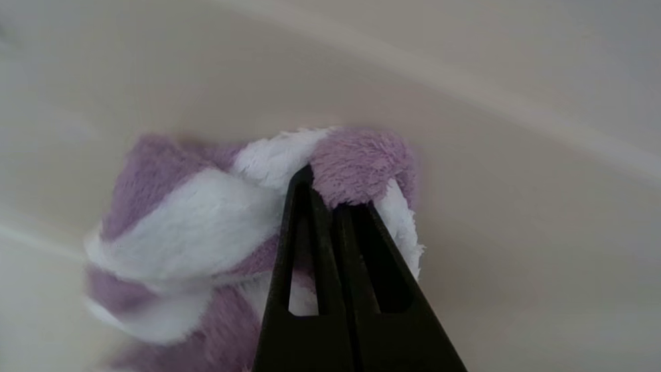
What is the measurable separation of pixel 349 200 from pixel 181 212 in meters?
0.05

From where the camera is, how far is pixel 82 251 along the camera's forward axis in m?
0.18

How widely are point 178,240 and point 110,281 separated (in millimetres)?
34

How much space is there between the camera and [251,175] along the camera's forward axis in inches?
5.06

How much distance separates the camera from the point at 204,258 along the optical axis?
126 millimetres

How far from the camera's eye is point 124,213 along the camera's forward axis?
123 mm

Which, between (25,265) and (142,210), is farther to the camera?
(25,265)

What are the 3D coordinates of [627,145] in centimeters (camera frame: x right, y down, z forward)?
(8.5, -1.1, 13.0)

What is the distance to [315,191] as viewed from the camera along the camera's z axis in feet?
0.38

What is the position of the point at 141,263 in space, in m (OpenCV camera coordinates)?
(-0.057, 0.024, 0.126)

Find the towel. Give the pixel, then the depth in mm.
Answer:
(187, 222), 123 mm

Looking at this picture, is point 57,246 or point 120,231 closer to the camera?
point 120,231

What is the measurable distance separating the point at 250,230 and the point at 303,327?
5.5cm

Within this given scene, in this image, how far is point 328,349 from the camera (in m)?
0.07

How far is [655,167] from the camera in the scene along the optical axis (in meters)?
0.13

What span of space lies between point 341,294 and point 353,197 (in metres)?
0.04

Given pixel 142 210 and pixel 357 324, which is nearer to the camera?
pixel 357 324

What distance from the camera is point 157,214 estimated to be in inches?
4.84
